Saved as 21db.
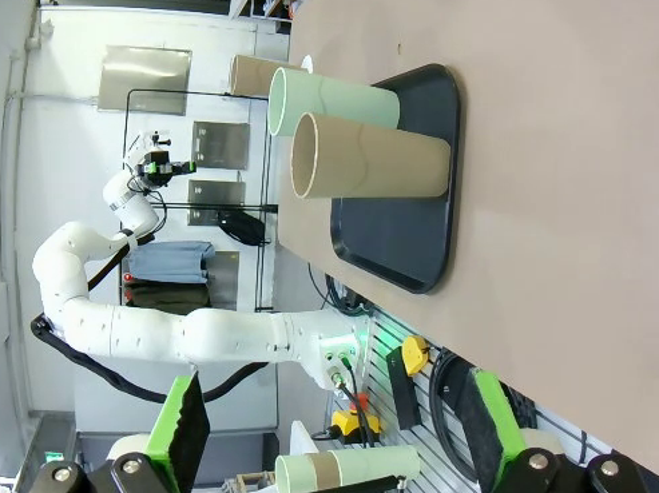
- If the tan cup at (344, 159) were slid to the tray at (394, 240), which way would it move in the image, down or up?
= down
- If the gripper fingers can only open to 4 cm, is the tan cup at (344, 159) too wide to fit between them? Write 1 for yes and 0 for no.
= 1
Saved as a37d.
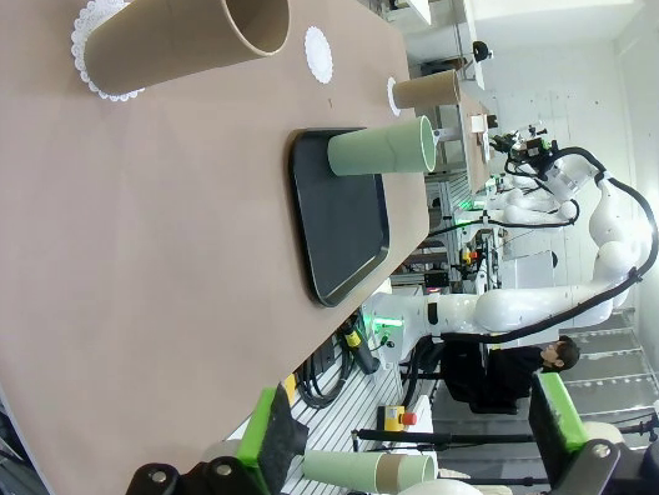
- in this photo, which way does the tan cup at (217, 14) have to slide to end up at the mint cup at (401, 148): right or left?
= right
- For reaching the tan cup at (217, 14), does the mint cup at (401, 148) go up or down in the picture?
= up
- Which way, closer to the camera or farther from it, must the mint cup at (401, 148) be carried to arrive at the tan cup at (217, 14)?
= closer
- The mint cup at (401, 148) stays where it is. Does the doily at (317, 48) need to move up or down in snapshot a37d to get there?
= down
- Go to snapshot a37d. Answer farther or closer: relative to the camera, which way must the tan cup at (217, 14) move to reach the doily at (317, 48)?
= farther
